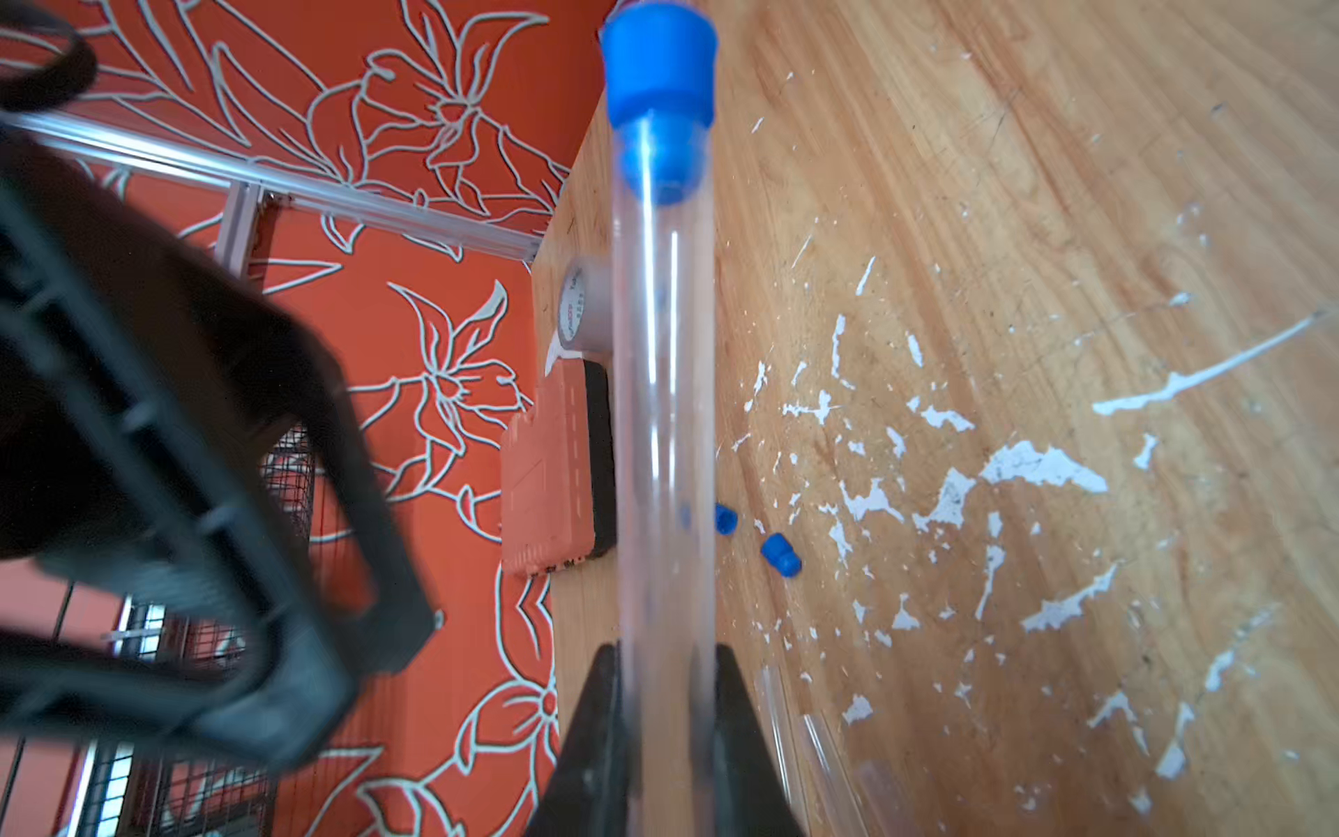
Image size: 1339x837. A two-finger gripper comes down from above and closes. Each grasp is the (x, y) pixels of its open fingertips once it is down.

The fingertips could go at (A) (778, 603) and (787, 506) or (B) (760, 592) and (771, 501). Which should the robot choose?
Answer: A

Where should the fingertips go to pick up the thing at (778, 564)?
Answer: [[762, 572], [812, 531]]

